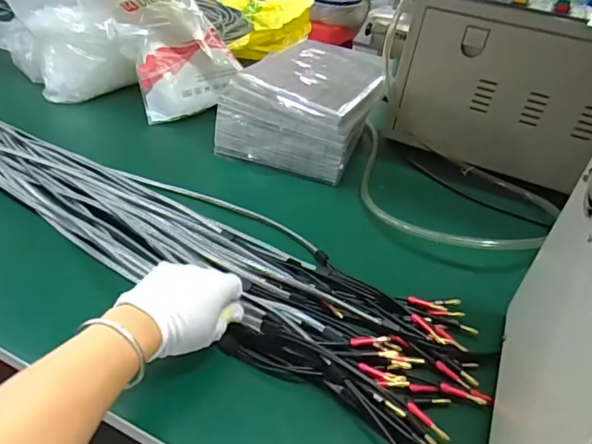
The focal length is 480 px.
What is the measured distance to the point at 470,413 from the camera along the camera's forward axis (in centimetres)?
46.0

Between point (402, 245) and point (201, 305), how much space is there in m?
0.36

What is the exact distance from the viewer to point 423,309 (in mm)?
559

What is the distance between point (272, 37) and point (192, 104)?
0.52 metres

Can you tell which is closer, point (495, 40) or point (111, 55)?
point (495, 40)

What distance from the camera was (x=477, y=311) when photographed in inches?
22.74

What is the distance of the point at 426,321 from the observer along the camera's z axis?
53.5 cm

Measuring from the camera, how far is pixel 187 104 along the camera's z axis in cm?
89.0

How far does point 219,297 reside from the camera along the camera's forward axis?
436 millimetres

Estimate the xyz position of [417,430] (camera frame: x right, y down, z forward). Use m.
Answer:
(0.107, 0.184, 0.426)

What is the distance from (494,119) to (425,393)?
533mm

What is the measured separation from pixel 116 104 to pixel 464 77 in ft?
2.10

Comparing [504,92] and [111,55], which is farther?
[111,55]

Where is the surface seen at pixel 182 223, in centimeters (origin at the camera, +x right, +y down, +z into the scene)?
(-15.0, 0.2, 61.9)

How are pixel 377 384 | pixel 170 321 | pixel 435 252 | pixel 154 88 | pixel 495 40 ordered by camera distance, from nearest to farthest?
pixel 170 321 → pixel 377 384 → pixel 435 252 → pixel 495 40 → pixel 154 88

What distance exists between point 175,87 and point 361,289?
0.54 metres

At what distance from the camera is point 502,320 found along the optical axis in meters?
0.56

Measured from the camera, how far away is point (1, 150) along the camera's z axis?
0.71 m

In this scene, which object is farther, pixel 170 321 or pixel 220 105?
pixel 220 105

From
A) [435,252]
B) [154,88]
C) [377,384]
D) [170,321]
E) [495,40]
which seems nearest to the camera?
[170,321]

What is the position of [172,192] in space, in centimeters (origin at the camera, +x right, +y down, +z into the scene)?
(-17.8, -4.3, 67.6)

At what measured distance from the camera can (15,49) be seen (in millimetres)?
974

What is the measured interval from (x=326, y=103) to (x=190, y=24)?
399 millimetres
